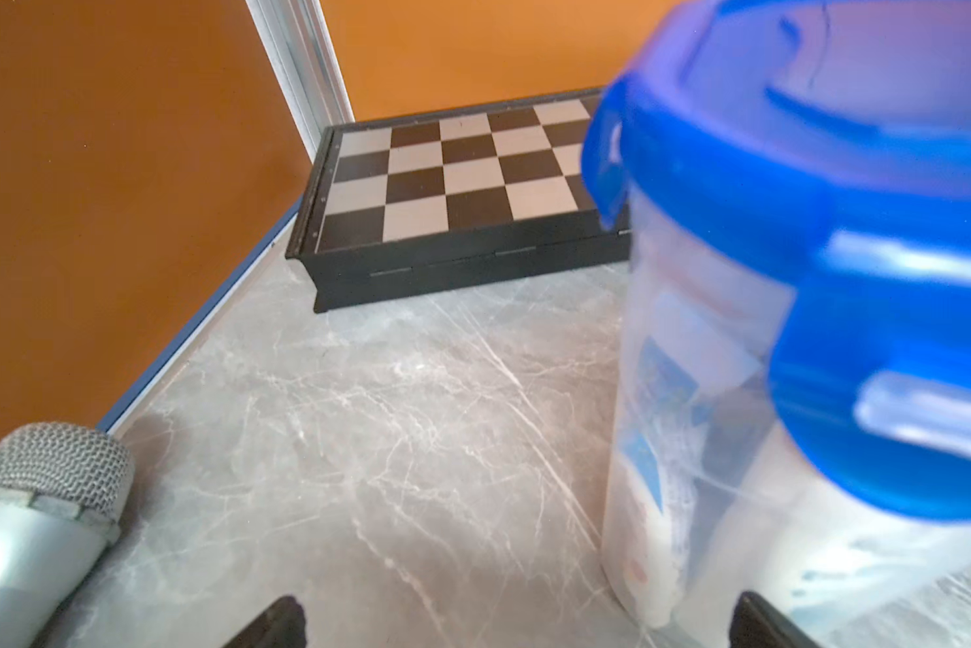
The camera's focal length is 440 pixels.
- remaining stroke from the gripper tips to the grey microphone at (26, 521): 4.6 centimeters
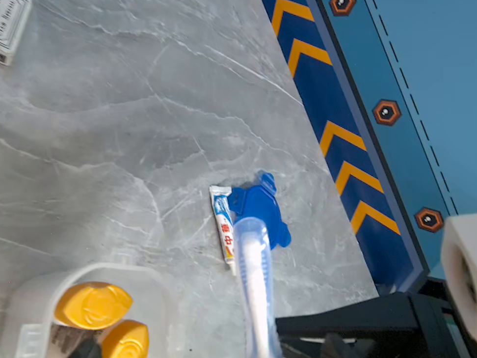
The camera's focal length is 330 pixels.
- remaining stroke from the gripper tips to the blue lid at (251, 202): 31.7 centimeters
